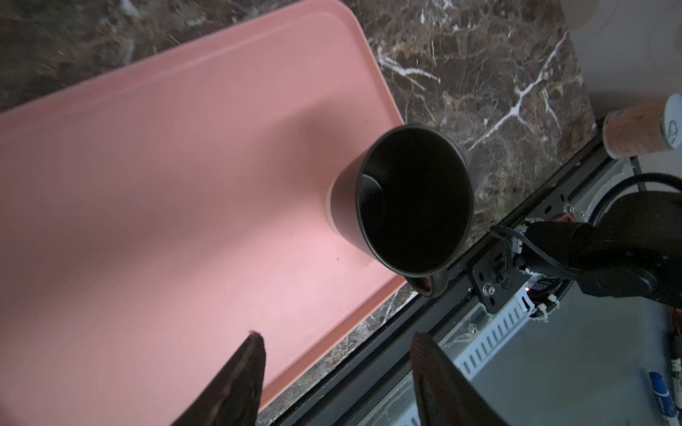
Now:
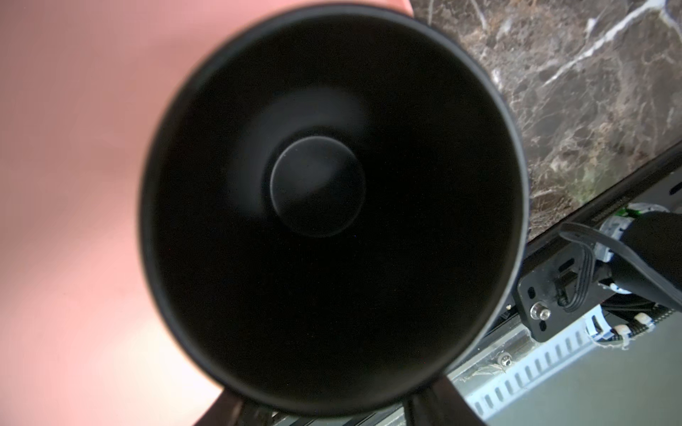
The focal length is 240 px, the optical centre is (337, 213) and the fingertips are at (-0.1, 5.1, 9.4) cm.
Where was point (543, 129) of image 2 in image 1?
[472, 174]
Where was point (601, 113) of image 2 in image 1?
[500, 166]
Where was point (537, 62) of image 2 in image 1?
[462, 138]
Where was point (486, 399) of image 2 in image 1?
[464, 365]
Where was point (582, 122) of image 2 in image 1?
[491, 171]
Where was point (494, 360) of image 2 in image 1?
[466, 330]
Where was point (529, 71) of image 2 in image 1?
[459, 143]
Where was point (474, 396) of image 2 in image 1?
[456, 362]
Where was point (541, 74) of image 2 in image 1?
[465, 145]
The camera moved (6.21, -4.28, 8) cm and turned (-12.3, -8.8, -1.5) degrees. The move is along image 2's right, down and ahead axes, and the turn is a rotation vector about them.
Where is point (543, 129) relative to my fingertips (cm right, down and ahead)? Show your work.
In image 1: (472, 174)
Lens distortion: small
Corrected for the turn = (472, 174) rotated by (12.3, 8.8, 1.5) degrees = (539, 115)
Parallax in y = 115 - 129 = -14 px
Pixels from centre = 115 - 213 = -98 px
Depth = (focal length × move down - pixels from centre × move ahead) / parallax = (240 × (-4.28) - (-98) × 8) / (-14) = (-1027.2 - (-784)) / (-14) = -243.2 / (-14) = 17.4 cm
Right of the camera ≈ 14.9 cm
Down from the camera ≈ -5.7 cm
From the fingertips = (right, down, depth) - fingertips = (14.9, -5.7, 17.4) - (-0.1, 5.1, 9.4) = (15.0, -10.8, 8.0) cm
Would the fingertips close on that exact spot? no
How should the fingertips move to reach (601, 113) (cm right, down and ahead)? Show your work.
In image 1: (500, 166)
Lens distortion: small, but non-square pixels can throw off triangulation
Depth ≈ 17.9 cm
Right of the camera ≈ 19.7 cm
Down from the camera ≈ -7.1 cm
From the fingertips = (right, down, depth) - fingertips = (19.7, -7.1, 17.9) - (-0.1, 5.1, 9.4) = (19.8, -12.2, 8.5) cm
Would the fingertips close on that exact spot? no
